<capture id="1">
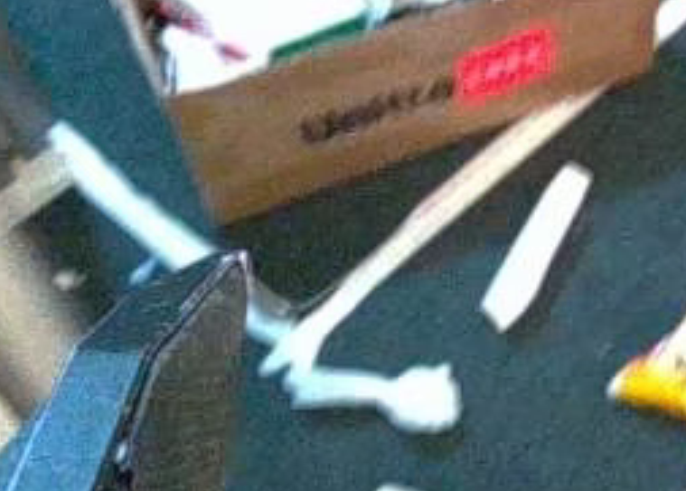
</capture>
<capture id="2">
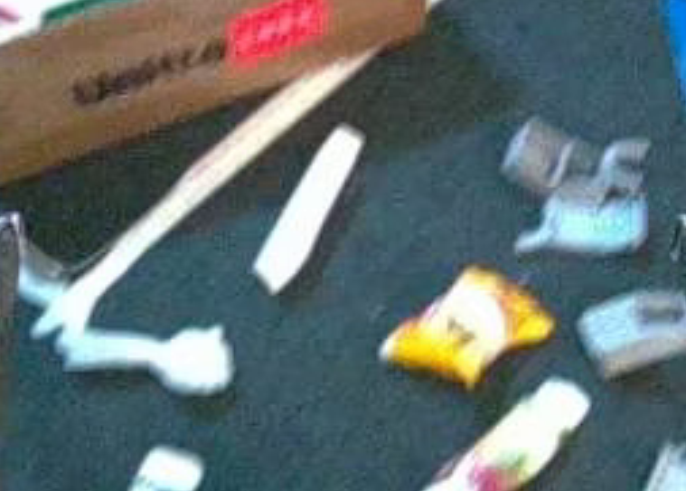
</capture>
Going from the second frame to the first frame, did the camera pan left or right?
left

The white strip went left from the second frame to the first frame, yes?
no

